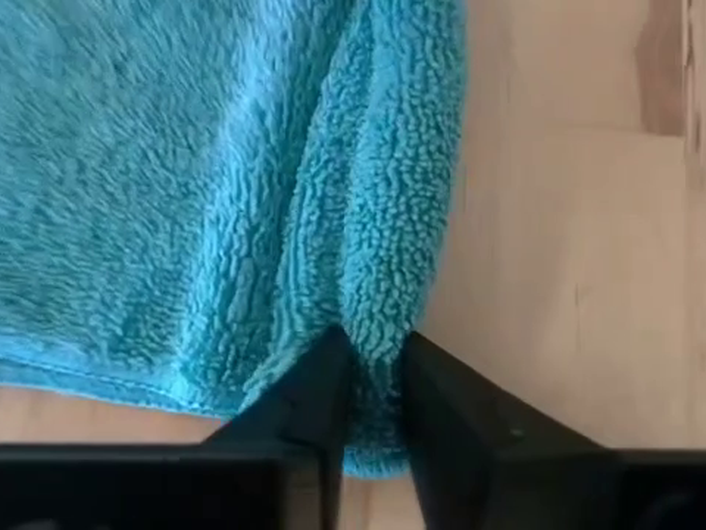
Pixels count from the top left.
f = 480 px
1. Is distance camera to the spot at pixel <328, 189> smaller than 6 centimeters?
no
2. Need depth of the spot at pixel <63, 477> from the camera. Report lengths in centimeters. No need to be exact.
The spot at pixel <63, 477> sits about 3 centimeters away.
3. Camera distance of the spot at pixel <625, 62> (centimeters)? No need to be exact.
It's about 13 centimeters away.
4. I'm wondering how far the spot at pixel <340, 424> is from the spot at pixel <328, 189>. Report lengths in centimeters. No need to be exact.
I'd say 5 centimeters.
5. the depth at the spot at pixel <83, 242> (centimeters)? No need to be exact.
It's 11 centimeters away.
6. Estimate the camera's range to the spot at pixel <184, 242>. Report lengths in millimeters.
Its depth is about 108 millimeters.
